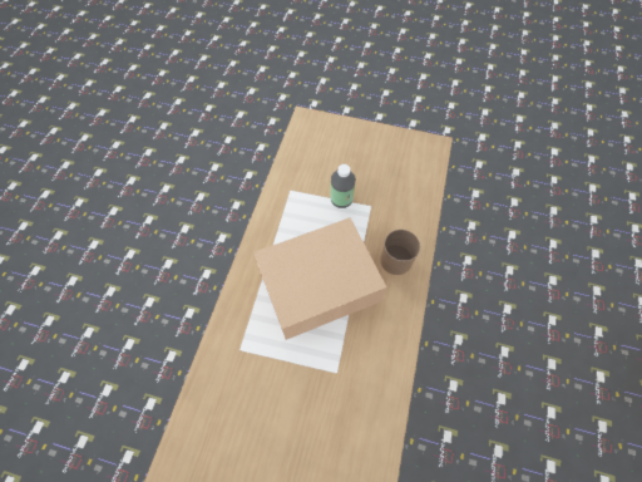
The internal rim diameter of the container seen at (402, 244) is 85 mm.
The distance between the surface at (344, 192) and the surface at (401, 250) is 219 mm.
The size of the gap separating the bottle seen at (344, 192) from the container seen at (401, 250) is 162 mm.
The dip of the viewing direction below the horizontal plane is 63°.
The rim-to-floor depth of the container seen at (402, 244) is 86 mm.
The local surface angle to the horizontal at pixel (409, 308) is 0°.
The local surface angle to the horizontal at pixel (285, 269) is 0°.
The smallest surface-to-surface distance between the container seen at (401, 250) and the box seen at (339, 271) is 45 mm.
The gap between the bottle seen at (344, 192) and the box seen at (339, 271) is 89 mm.
